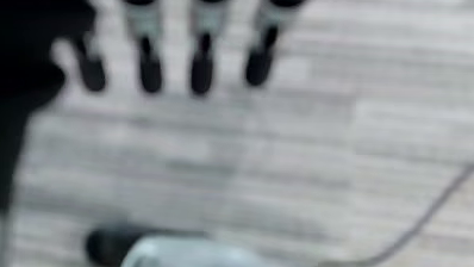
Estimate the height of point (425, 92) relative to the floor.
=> 0 mm
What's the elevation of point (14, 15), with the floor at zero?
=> 501 mm
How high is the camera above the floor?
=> 557 mm
